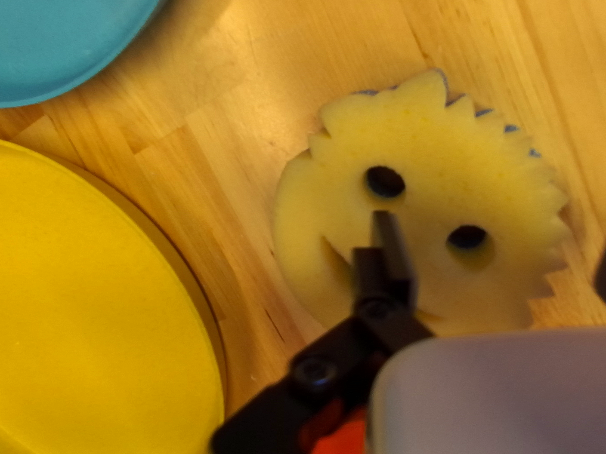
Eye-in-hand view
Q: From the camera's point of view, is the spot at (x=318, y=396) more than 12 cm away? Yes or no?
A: No.
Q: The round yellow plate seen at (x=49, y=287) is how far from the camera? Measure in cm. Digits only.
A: 27.0
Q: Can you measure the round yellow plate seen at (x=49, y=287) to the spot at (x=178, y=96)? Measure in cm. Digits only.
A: 14.5
